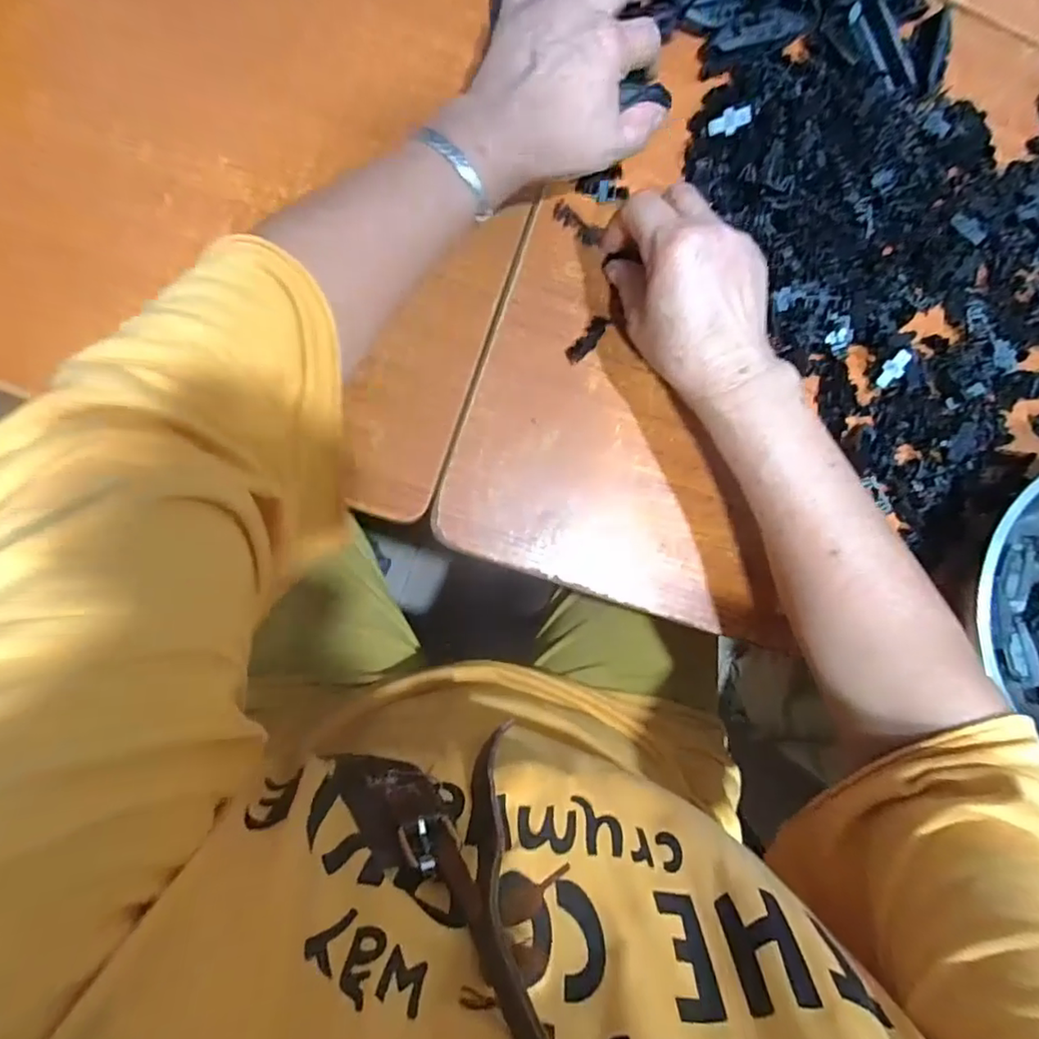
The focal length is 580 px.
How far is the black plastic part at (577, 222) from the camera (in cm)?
38.4
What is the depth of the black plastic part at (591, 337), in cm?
37.6
